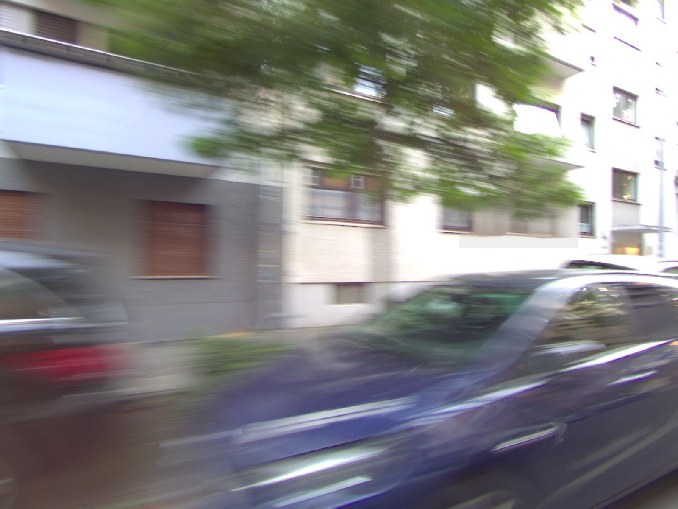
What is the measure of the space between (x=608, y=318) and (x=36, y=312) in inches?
136

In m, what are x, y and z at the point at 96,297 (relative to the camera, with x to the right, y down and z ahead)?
(-1.66, 0.28, 2.87)

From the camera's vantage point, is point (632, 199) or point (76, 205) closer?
point (76, 205)

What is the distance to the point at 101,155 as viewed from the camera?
19.8 feet

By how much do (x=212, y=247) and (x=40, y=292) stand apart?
5.36 meters

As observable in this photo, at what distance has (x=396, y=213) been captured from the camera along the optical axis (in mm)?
9844

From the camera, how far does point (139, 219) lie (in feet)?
23.5

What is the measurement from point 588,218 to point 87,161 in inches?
573

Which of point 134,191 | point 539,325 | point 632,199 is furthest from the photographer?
point 632,199

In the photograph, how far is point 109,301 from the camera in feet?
10.7

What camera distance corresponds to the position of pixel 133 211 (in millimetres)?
6979

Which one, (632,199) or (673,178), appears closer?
(632,199)

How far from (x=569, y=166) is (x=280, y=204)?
9.29 metres

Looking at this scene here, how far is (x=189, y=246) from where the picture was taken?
757 centimetres

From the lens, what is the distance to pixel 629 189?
51.8ft

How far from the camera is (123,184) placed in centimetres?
695

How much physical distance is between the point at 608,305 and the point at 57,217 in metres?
7.28

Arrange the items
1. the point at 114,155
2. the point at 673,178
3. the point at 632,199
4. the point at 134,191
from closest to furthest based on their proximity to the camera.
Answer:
1. the point at 114,155
2. the point at 134,191
3. the point at 632,199
4. the point at 673,178

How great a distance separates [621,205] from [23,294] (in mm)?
17474

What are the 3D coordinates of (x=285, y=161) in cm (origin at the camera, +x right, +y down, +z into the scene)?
(-87, -144, 678)

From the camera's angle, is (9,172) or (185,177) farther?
(185,177)

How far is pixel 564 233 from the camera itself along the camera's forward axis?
13.1 meters

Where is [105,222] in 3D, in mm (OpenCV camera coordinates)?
(-3788, -504, 6799)
